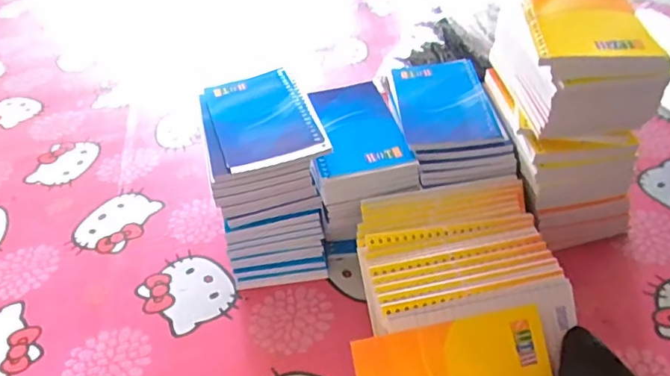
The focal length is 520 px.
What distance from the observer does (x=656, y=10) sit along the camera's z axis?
78.4cm

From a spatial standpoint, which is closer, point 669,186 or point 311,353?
point 311,353

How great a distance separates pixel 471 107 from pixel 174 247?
30.6cm

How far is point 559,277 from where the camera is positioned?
36.5 centimetres

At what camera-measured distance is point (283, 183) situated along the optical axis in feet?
1.413

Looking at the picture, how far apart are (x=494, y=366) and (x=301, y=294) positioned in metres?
0.169

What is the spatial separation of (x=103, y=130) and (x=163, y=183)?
0.152 metres

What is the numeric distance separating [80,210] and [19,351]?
0.164m

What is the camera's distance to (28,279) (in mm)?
480

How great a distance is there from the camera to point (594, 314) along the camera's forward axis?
0.411m

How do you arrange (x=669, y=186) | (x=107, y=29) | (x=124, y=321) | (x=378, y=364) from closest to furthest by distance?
(x=378, y=364) < (x=124, y=321) < (x=669, y=186) < (x=107, y=29)

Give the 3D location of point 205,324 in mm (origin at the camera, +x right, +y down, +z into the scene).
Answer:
(-107, 112, 431)

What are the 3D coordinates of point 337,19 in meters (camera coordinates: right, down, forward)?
(0.004, -0.275, 0.853)

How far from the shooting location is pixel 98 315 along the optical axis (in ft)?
1.461

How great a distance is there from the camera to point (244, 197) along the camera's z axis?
1.402 ft

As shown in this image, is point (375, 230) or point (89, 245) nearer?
point (375, 230)

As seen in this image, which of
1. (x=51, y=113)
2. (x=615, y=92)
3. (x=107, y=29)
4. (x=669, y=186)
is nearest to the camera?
(x=615, y=92)

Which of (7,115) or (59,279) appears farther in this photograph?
(7,115)

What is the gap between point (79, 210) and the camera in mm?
546

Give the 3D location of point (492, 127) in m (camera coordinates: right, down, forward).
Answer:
(0.134, -0.051, 0.445)

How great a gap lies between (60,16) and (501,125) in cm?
83.3

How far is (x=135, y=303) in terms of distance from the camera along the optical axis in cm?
45.1

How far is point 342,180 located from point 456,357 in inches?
6.31
